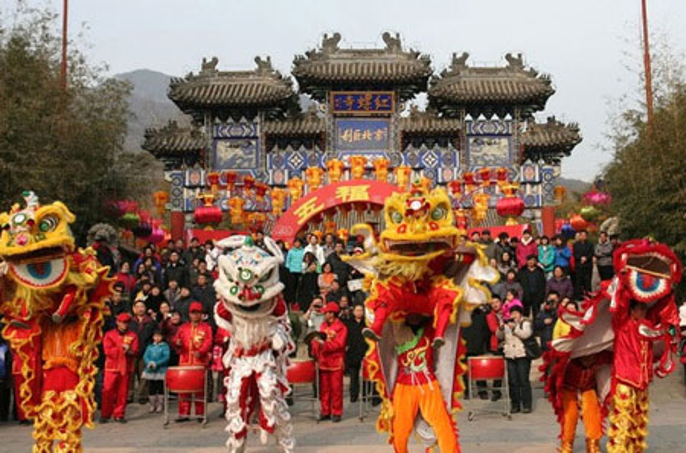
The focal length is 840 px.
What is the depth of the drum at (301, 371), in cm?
940.6
